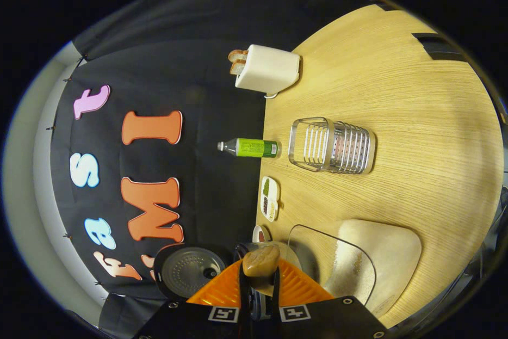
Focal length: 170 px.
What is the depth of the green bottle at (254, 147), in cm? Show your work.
Physical size ~ 19.7 cm
Edges: (217, 146), (278, 148)
Apparent size = sqrt((278 - 217)**2 + (148 - 146)**2) = 61 px
Distance = focal length * physical size / apparent size = 170 * 19.7 / 61 = 54.9 cm
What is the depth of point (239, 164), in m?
0.80
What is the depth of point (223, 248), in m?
0.48
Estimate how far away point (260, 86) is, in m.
0.47
